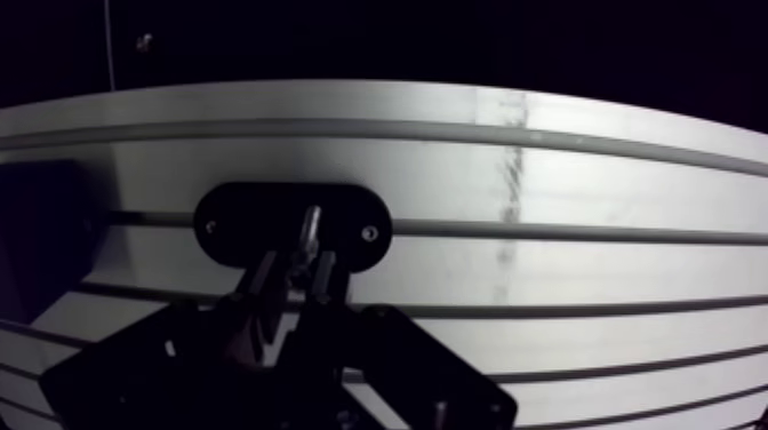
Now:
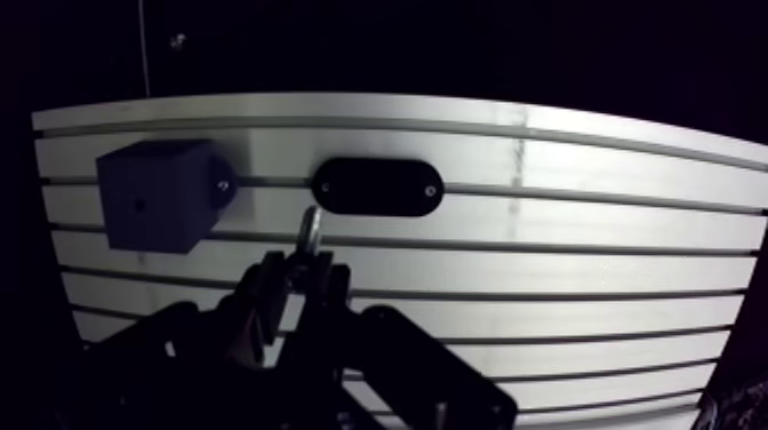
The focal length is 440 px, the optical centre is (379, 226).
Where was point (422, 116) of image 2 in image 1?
[361, 113]
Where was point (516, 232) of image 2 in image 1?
[508, 291]
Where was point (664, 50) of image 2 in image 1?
[718, 21]
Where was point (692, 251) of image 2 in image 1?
[744, 299]
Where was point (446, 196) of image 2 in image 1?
[398, 239]
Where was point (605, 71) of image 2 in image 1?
[642, 45]
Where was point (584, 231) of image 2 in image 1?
[610, 285]
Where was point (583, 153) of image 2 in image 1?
[613, 170]
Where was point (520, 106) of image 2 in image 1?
[517, 95]
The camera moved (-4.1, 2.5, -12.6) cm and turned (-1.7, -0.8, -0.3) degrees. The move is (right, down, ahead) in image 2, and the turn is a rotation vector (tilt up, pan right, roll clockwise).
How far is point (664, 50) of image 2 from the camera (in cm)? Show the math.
In image 1: (718, 21)
Lens distortion: too large to triangulate
Depth by eye ≈ 31.0 cm
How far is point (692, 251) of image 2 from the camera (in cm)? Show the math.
In image 1: (744, 299)
Lens distortion: too large to triangulate
Depth by eye ≈ 37.3 cm
